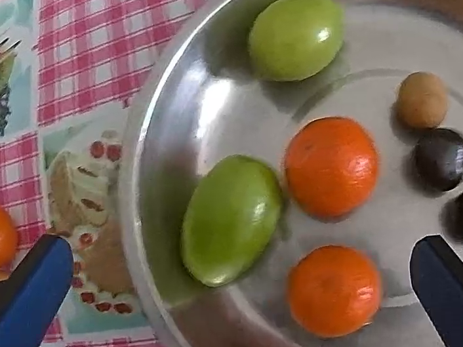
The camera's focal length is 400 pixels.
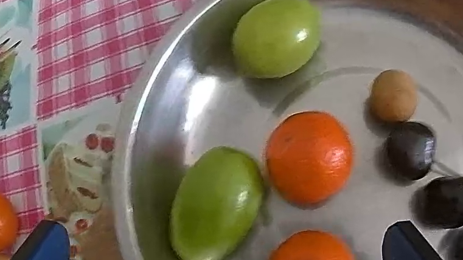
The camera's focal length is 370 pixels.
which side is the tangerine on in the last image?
right
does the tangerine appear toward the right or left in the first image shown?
right
